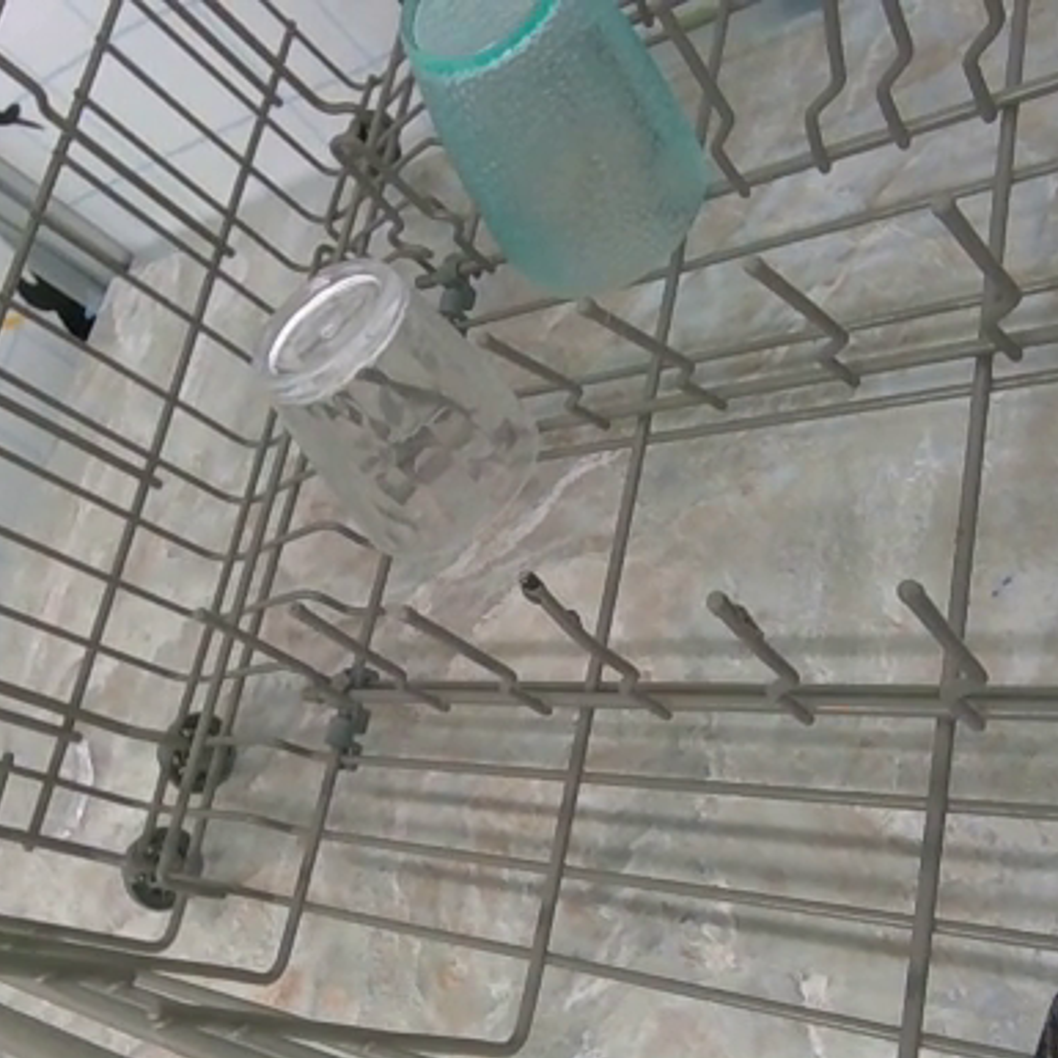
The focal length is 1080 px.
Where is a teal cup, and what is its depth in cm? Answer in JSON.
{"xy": [559, 141], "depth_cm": 32.0}
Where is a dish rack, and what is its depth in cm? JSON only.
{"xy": [751, 691], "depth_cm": 31.9}
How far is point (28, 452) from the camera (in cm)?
80.3
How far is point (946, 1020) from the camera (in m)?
0.272
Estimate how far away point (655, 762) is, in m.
0.353
